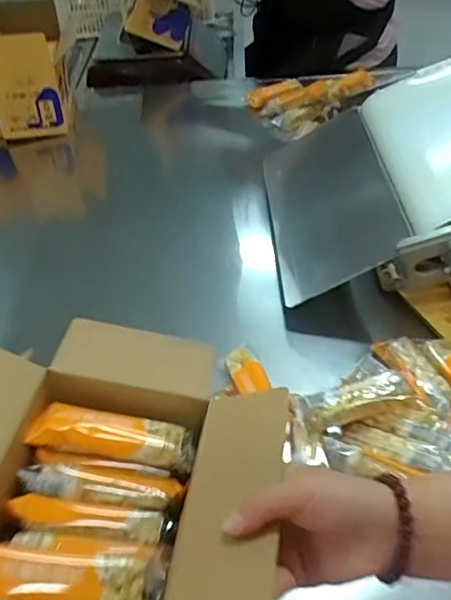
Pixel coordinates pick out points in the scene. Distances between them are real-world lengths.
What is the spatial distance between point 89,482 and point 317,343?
406 mm

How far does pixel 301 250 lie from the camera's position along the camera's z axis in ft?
4.069

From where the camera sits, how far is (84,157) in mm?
1340

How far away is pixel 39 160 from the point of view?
1201 millimetres

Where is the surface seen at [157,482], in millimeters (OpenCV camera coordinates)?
(-53, 142, 424)

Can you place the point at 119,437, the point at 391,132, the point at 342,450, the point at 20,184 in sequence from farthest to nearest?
the point at 20,184 → the point at 391,132 → the point at 342,450 → the point at 119,437

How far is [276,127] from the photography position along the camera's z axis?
1.147 meters

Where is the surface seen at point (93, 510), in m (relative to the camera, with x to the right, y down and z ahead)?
(-0.098, 0.156, 0.400)

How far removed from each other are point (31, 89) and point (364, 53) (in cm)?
75.1

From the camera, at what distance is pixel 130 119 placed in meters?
1.539

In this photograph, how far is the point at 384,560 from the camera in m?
0.323

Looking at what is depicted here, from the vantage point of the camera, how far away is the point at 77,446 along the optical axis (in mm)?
427

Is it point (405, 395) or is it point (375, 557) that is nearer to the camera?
point (375, 557)

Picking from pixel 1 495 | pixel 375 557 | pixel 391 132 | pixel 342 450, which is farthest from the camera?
pixel 391 132

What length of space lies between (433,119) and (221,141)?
46.7 centimetres

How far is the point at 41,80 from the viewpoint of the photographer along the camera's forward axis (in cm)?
109.7

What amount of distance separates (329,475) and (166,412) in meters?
0.156

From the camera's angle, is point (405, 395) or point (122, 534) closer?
point (122, 534)

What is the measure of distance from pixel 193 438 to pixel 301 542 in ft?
0.469

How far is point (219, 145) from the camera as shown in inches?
49.27

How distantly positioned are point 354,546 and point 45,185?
1.099 meters

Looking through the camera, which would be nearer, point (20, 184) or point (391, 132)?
point (391, 132)

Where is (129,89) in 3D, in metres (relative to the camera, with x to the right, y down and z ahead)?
(-0.237, -0.517, 1.413)
